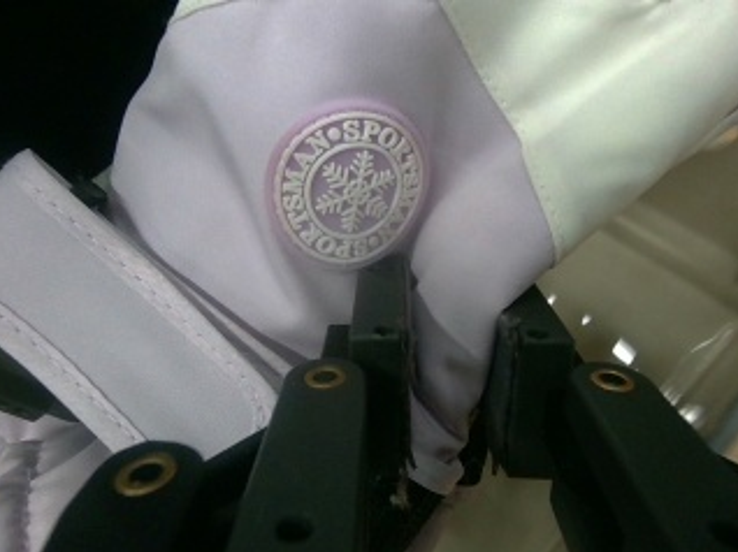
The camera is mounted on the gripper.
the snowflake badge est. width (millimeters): 26
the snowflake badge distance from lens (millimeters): 83
